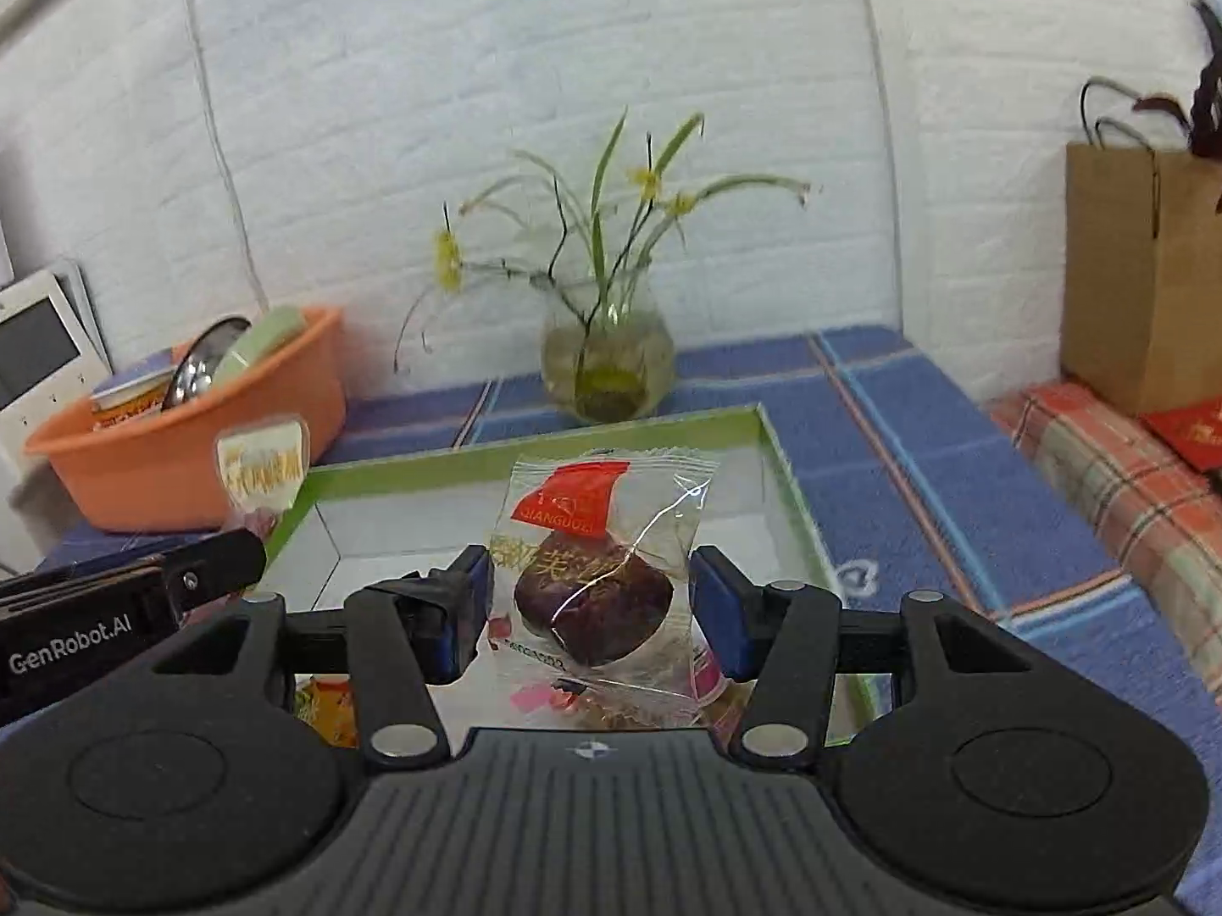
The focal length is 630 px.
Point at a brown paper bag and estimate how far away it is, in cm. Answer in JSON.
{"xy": [1135, 327], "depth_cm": 43.0}
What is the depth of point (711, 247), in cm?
57.5
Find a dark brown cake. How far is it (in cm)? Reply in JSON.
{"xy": [589, 595], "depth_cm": 12.2}
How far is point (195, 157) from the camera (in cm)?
56.1
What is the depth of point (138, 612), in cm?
10.1
